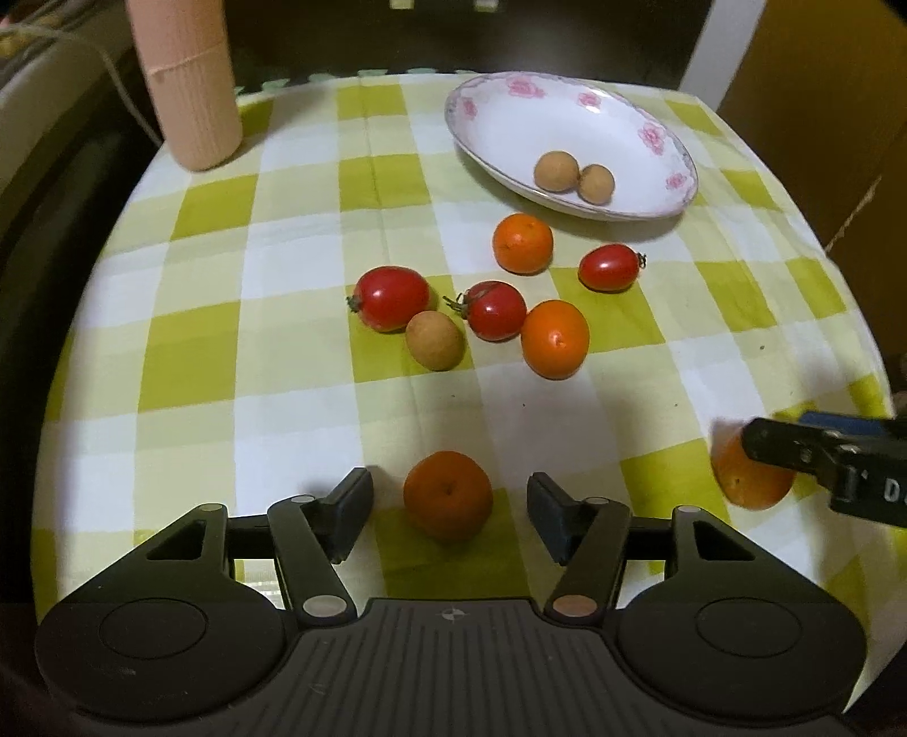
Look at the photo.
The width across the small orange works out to 3.4 centimeters.
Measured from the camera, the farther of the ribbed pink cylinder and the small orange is the ribbed pink cylinder.
